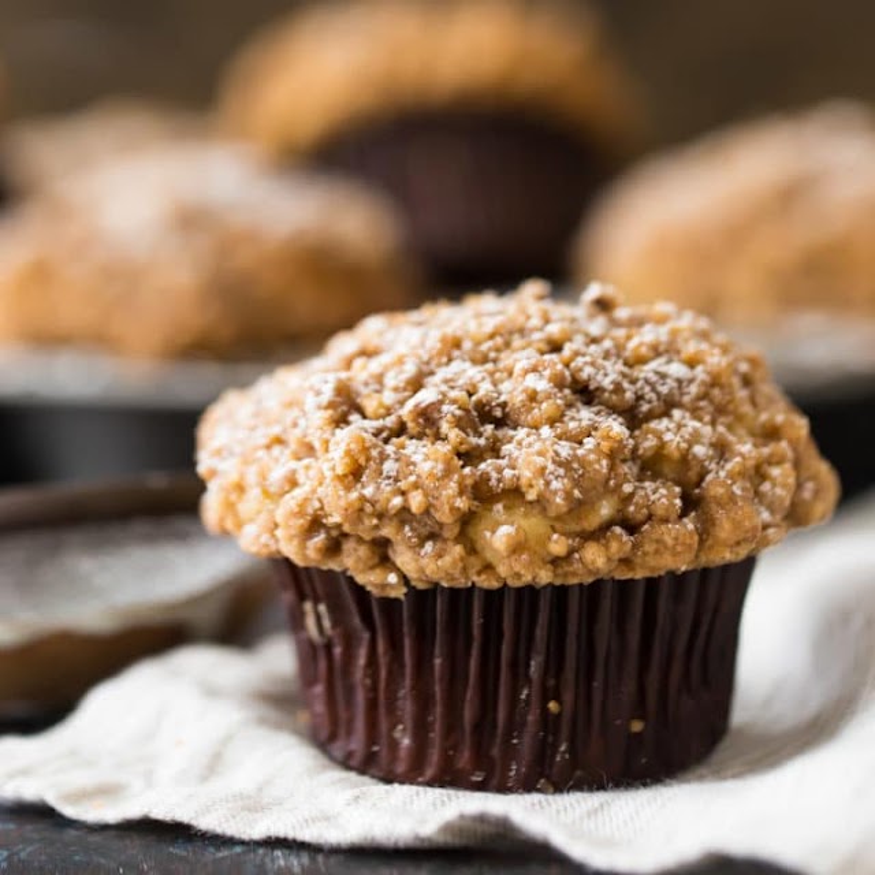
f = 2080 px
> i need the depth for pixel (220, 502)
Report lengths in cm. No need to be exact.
29
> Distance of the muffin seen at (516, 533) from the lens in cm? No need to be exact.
26
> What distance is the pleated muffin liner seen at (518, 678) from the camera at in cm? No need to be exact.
28
